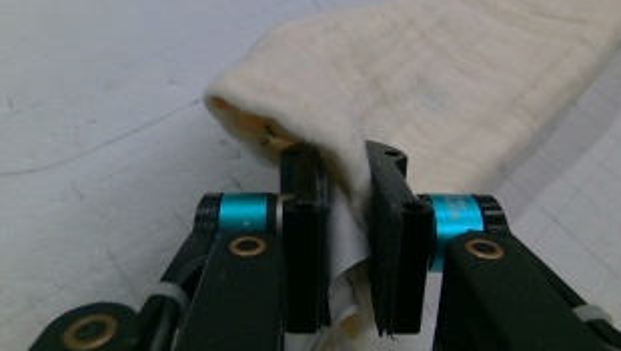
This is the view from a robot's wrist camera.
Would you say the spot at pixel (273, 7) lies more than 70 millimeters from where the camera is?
yes

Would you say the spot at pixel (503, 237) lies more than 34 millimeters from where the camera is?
yes

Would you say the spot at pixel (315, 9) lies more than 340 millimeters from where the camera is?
no

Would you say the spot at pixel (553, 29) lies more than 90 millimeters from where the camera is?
yes

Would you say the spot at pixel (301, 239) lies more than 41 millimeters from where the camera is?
yes

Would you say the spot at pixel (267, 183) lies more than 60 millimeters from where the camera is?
yes

